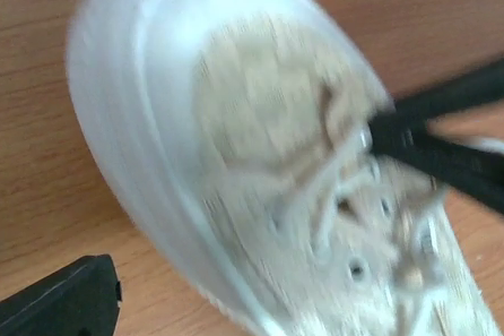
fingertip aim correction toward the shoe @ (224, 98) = 2.8 centimetres to the left; 2.2 centimetres up.
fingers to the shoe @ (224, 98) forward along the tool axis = 5.1 centimetres.
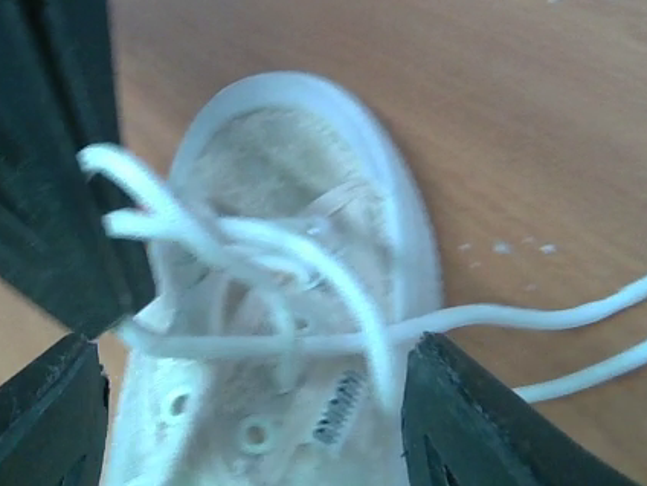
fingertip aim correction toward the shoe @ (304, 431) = 1.2 centimetres to the right; 5.0 centimetres down.
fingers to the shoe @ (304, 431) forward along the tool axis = 2.9 centimetres.
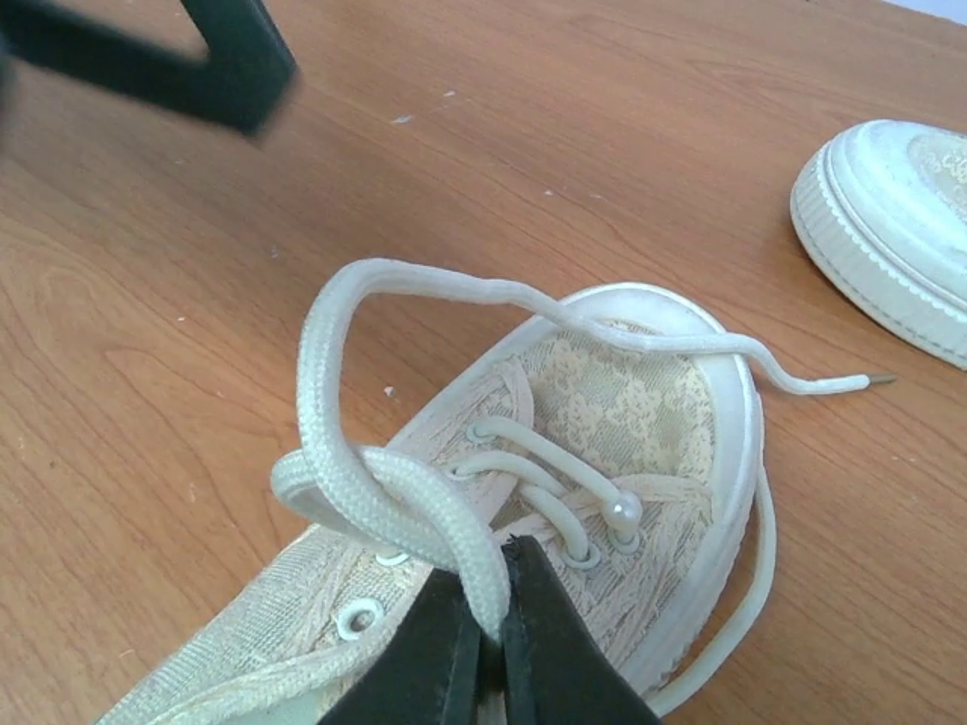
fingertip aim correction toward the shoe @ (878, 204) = 15.4 centimetres to the right; 2.7 centimetres up.
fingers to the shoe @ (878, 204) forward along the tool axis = 17.1 centimetres.
